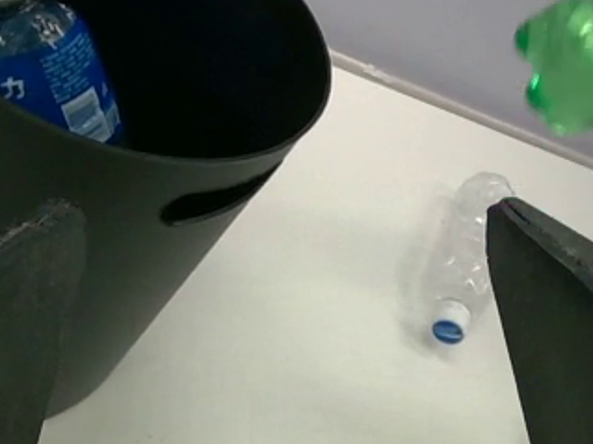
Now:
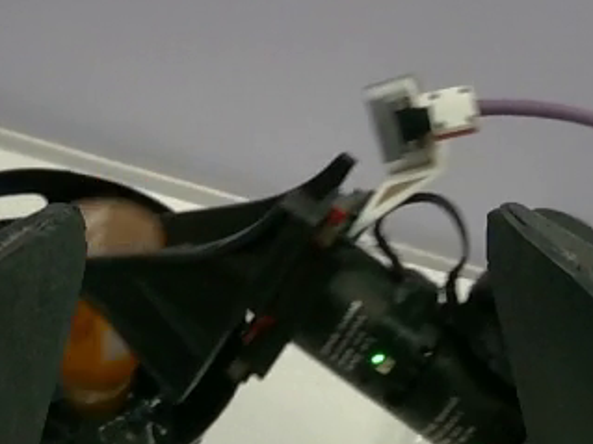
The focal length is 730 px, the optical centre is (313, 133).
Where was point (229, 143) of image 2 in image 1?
out of view
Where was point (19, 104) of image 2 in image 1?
out of view
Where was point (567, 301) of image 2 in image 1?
on the gripper
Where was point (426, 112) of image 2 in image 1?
moved
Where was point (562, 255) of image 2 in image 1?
on the gripper
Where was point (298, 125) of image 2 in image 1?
out of view
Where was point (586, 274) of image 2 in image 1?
on the gripper
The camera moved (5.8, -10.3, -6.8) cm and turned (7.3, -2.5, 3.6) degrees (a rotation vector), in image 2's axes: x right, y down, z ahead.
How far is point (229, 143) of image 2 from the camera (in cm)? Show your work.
Same point in image 1: out of view, so can't triangulate
Depth ≈ 87.2 cm
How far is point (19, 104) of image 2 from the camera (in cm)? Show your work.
Same point in image 1: out of view, so can't triangulate
Depth ≈ 81.5 cm
